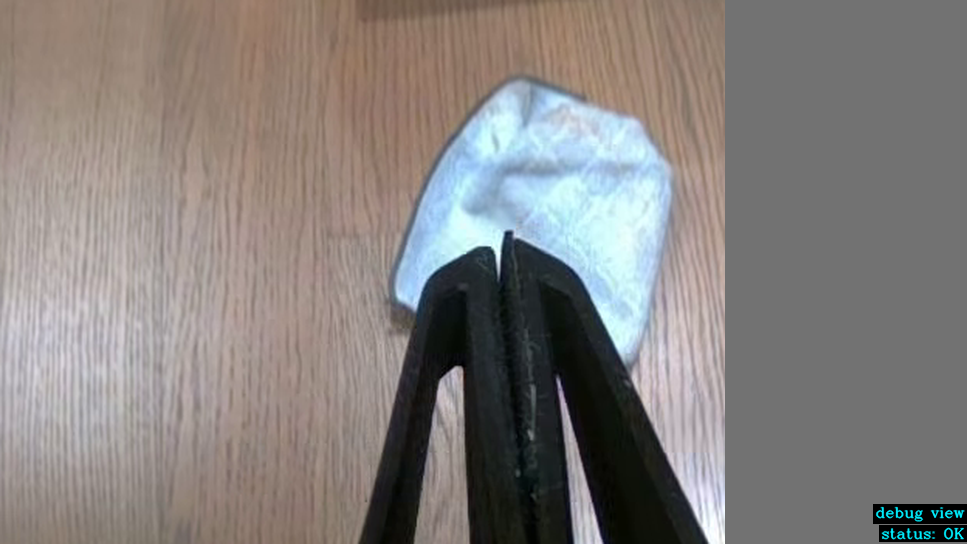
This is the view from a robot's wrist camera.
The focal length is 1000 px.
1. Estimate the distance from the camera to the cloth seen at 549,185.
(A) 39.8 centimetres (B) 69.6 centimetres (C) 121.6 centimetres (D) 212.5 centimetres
(B)
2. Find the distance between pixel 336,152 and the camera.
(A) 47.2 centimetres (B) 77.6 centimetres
(B)
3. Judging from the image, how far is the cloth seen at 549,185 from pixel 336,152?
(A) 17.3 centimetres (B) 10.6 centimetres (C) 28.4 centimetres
(A)
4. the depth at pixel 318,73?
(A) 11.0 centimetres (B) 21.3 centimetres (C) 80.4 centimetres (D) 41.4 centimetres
(C)
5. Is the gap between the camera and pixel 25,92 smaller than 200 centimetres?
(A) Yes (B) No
(A)
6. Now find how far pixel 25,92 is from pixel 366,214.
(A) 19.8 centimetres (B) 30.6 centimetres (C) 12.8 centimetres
(B)
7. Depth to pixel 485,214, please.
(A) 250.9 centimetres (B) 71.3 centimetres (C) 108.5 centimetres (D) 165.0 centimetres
(B)
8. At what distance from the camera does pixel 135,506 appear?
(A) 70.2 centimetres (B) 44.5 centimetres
(A)
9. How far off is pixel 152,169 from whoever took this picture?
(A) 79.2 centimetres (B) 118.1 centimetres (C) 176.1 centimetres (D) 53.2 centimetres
(A)
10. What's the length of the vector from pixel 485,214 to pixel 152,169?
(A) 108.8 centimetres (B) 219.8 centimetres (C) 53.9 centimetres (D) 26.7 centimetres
(D)
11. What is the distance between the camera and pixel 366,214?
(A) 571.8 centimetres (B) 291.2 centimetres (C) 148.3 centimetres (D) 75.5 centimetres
(D)
